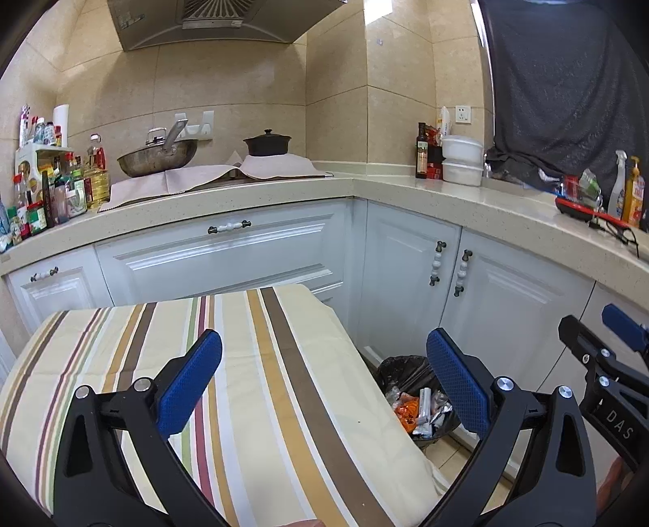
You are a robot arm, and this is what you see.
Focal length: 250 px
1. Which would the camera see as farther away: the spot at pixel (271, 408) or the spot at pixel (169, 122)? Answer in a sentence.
My answer is the spot at pixel (169, 122).
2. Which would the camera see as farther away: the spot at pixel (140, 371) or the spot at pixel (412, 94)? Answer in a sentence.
My answer is the spot at pixel (412, 94).
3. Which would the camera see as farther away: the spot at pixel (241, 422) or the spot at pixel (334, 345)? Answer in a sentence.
My answer is the spot at pixel (334, 345).
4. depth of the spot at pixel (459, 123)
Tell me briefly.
Estimated at 0.908m.
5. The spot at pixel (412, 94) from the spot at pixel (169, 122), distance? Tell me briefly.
Around 1.095m, point to point.
